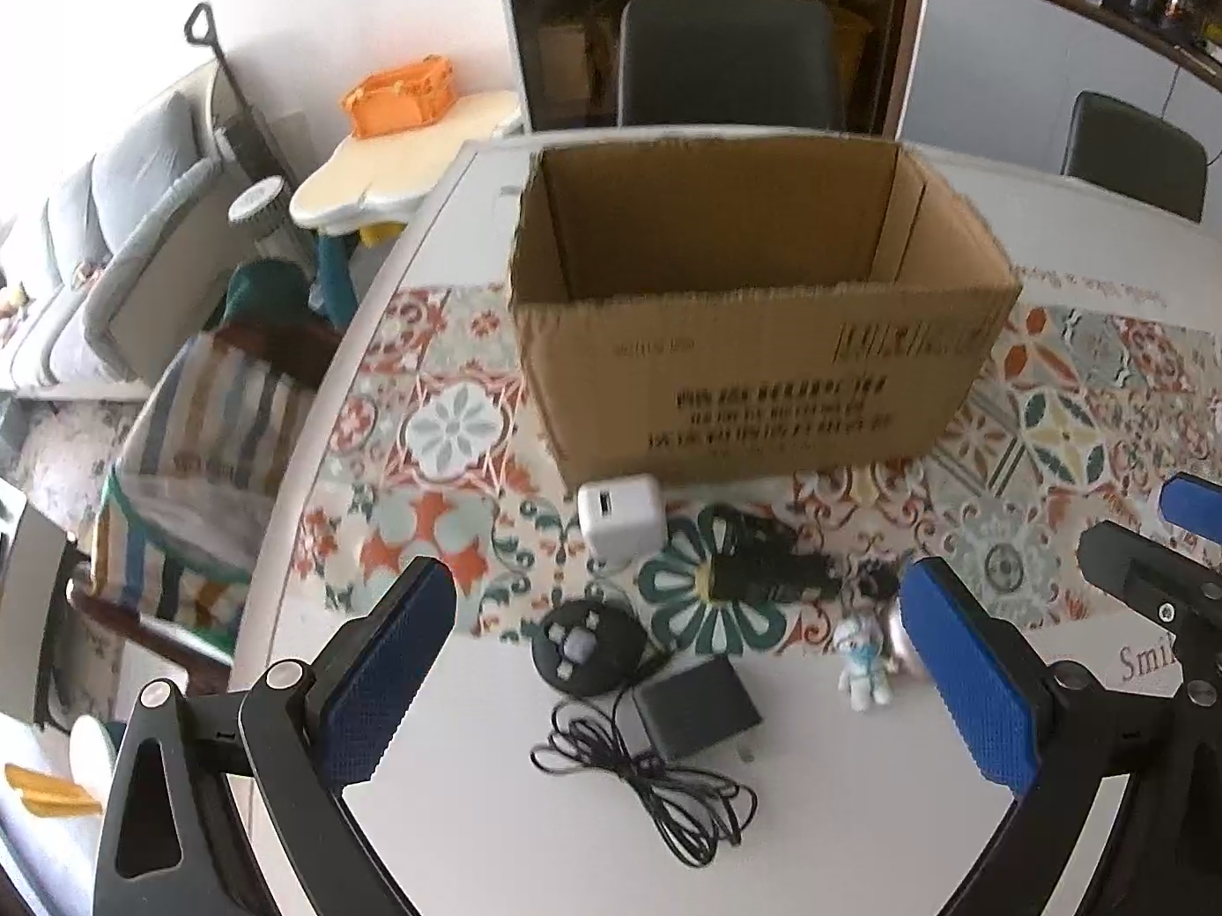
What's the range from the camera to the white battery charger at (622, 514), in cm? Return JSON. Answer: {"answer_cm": 27.4}
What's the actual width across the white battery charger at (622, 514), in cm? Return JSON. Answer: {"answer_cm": 4.4}
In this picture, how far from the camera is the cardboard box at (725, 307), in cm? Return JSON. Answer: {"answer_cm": 21.0}
